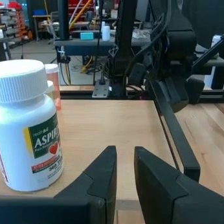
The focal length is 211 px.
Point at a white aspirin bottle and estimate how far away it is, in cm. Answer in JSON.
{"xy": [22, 123], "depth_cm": 13.8}
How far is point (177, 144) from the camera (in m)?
0.162
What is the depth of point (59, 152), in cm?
17.4
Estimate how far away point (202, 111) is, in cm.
61.8
